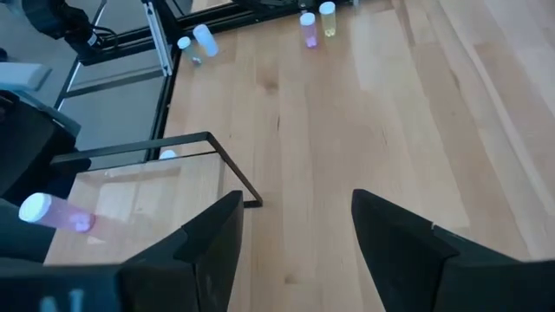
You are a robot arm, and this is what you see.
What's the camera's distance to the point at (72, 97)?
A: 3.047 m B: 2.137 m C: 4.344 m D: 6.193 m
B
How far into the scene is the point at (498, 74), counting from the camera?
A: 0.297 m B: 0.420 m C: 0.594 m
B
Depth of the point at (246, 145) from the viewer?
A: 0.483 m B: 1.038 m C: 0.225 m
A
